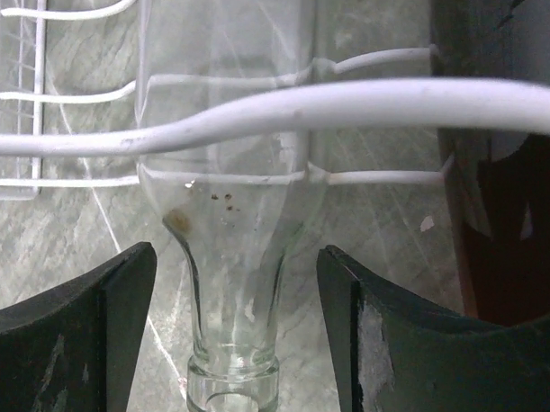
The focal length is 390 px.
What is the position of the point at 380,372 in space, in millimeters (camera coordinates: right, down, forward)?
(22, 35, 82)

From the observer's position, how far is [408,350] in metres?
0.07

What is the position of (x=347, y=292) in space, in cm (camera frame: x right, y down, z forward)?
(1.9, 2.4, 10.8)

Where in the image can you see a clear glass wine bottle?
(231, 201)

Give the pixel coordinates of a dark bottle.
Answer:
(528, 237)

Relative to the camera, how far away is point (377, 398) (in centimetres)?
8.3

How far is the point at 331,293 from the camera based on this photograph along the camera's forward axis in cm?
12.8

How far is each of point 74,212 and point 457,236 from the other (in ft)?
0.57

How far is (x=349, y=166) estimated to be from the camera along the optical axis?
0.15m

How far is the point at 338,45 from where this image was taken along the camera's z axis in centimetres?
15.0

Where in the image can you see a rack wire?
(366, 102)

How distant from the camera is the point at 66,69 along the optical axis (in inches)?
7.57

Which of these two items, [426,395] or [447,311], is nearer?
[426,395]

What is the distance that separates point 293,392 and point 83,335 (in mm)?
100

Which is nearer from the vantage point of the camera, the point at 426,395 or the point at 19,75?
the point at 426,395

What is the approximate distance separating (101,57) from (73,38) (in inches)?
0.85

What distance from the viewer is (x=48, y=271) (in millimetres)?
199

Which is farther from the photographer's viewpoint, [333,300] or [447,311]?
[333,300]

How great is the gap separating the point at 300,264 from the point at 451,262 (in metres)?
0.06

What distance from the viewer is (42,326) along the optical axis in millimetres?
70
